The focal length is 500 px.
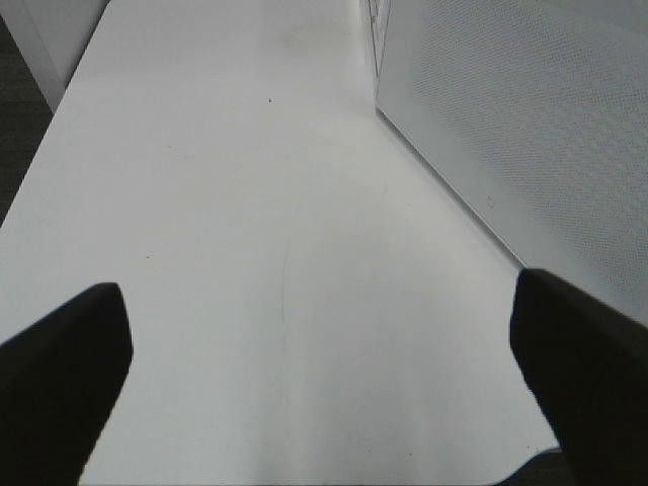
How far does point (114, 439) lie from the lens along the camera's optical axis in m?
0.339

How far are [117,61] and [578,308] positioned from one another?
62.0cm

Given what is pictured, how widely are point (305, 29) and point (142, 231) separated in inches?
14.04

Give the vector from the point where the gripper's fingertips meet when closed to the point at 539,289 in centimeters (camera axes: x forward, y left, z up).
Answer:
(-1.2, -4.7, 1.7)

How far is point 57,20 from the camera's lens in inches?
22.24

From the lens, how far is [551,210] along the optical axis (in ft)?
1.195

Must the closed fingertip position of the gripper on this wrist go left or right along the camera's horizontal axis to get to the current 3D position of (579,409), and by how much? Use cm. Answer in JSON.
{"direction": "right", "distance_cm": 5.0}

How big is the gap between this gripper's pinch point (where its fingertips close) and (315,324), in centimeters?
27.6

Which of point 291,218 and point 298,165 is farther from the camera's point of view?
point 298,165

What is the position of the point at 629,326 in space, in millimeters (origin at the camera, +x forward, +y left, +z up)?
(91, -56, -19)

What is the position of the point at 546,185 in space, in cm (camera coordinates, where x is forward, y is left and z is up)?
(36.0, -16.0, 2.5)

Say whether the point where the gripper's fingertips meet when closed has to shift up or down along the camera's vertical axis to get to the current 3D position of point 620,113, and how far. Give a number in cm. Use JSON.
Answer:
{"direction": "up", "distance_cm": 9.3}

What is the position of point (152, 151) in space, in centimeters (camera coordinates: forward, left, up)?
(51.0, 17.2, 7.0)

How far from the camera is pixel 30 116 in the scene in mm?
1660

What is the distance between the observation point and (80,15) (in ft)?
2.025

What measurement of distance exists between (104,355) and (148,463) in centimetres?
26.5

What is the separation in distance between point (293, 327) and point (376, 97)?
0.280 m

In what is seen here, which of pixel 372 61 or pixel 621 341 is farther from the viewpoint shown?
pixel 372 61

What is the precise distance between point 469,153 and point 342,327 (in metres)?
0.182

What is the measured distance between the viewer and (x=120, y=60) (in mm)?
605

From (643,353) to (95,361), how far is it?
4.03 inches

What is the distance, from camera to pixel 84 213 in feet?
1.504

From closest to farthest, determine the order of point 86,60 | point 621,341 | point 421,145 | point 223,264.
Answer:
point 621,341 < point 223,264 < point 421,145 < point 86,60

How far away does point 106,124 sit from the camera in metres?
0.534

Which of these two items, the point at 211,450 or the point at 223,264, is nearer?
the point at 211,450

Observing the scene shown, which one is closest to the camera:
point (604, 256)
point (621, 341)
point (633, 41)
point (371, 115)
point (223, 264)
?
point (621, 341)

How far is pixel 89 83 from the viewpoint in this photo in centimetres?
57.6
